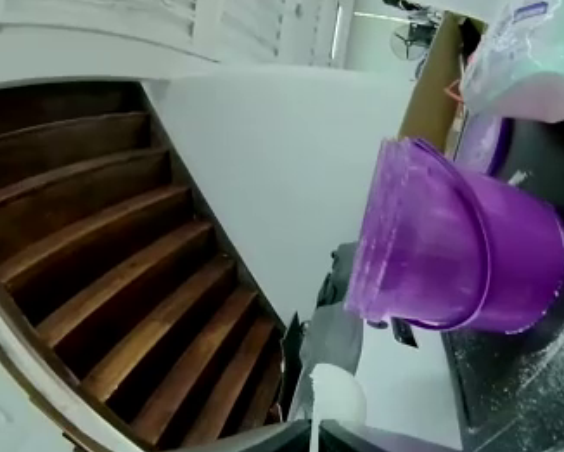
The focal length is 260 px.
What's the z-distance of point column 135, row 125 from the camera?
a) 1.52 m
b) 0.94 m
-> a
Which is nearest the camera out of point column 269, row 210 and point column 227, row 409?
a) point column 269, row 210
b) point column 227, row 409
-> b
What's the distance to point column 243, row 413 from the camera position?
a) 2.95 m
b) 1.98 m
c) 1.32 m
-> c
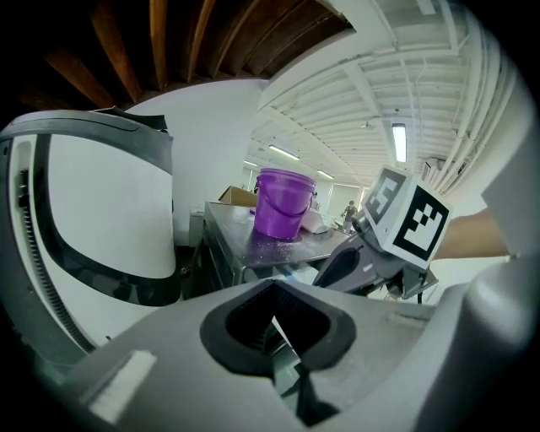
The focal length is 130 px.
What's the z-distance of point column 319, row 168 from the camera?
a) 4.54 m
b) 2.68 m
c) 7.69 m
d) 13.04 m
-> a
Which is nearest the camera out of point column 296, row 118 and point column 344, row 191?
a) point column 344, row 191
b) point column 296, row 118
-> b
What's the distance to point column 365, row 176 from the camera position?
a) 3.99 m
b) 2.01 m
c) 1.01 m
d) 0.51 m
-> a
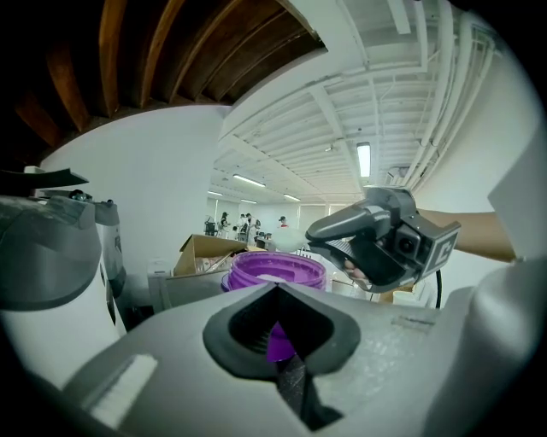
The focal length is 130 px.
What's the z-distance of point column 211, row 210 from the camera?
a) 2.97 m
b) 4.72 m
-> b
Which is nearest the camera out of point column 249, row 139 and point column 277, row 162?
a) point column 277, row 162
b) point column 249, row 139
-> b
What's the distance to point column 178, row 304 from the camera position?
a) 0.25 m
b) 0.45 m
-> a
